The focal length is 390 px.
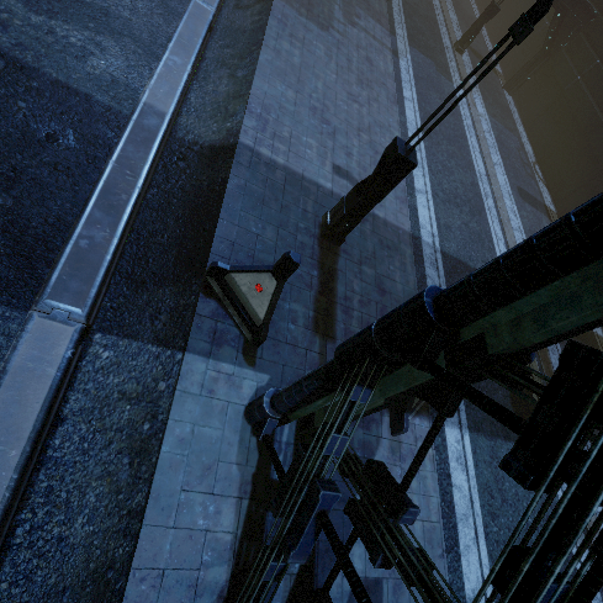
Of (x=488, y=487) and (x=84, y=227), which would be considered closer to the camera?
(x=84, y=227)

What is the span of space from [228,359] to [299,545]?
3.02 m

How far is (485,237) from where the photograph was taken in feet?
42.1

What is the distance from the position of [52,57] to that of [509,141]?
18.8m

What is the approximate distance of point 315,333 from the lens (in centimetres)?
727

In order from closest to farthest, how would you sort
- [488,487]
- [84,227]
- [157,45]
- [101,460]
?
[101,460]
[84,227]
[488,487]
[157,45]

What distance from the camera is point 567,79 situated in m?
19.8

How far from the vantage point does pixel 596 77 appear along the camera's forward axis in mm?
18388

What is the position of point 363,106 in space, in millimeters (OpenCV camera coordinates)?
(1971, -6099, 12499)

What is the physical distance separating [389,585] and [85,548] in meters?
4.24

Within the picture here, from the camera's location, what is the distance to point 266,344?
6634 millimetres

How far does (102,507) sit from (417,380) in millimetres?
4231

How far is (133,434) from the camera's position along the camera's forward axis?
549 cm

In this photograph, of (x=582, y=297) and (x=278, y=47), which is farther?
(x=278, y=47)

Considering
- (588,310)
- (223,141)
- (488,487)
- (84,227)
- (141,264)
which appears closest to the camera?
(588,310)

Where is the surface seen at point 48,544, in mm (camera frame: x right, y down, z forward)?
(-3050, 2951, 4822)

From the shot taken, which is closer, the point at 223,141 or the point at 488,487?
the point at 488,487

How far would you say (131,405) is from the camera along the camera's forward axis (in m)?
5.77

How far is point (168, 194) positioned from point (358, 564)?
7455 mm

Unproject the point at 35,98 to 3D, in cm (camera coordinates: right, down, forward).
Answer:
(-508, -388, 788)

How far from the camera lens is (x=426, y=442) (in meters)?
4.14

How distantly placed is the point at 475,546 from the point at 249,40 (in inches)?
542

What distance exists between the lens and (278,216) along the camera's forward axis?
8.21 meters
